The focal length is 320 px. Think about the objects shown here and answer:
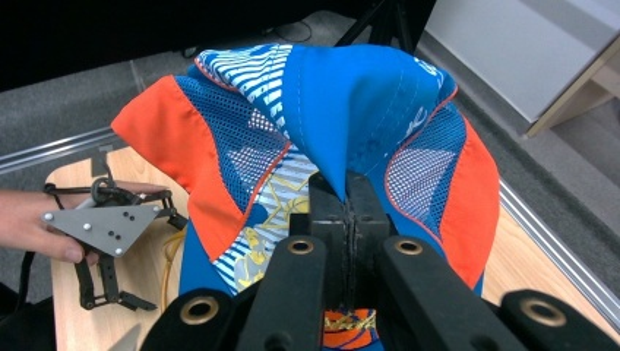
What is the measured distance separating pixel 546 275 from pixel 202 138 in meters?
0.49

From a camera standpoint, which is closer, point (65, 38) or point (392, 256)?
point (392, 256)

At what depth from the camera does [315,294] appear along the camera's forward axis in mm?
57

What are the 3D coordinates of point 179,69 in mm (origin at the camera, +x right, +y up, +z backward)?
(-628, 509, -1526)

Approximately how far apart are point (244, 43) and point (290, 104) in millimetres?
1689

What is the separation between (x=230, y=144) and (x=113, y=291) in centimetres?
29.7

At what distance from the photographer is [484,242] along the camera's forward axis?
0.444 ft

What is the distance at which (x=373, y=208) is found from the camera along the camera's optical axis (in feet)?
0.28

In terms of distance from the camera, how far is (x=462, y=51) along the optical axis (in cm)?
150.2

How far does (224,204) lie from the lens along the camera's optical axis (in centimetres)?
13.8

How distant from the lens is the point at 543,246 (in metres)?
1.08

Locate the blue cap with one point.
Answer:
(351,110)

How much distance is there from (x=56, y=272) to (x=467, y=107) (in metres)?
1.57

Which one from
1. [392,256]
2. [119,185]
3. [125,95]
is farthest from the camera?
[125,95]

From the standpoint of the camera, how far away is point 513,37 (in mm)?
1263

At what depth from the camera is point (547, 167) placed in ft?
4.27

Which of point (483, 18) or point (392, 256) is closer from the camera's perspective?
point (392, 256)

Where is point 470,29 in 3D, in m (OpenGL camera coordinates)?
(0.723, 0.654, -1.421)
